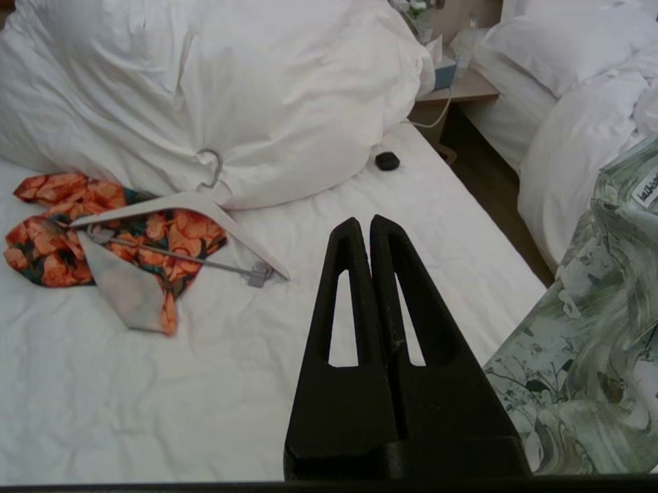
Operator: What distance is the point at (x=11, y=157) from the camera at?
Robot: The depth is 993 millimeters.
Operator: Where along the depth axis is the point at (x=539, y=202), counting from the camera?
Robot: 1325 millimeters, roughly.
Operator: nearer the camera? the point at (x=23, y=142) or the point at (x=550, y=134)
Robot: The point at (x=23, y=142) sits closer.
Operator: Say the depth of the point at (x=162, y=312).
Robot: Its depth is about 770 millimeters.
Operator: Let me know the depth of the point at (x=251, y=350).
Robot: 751 millimeters, roughly.
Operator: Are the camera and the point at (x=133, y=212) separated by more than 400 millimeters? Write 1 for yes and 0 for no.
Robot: 1
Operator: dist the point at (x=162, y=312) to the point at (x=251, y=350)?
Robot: About 171 millimeters apart.
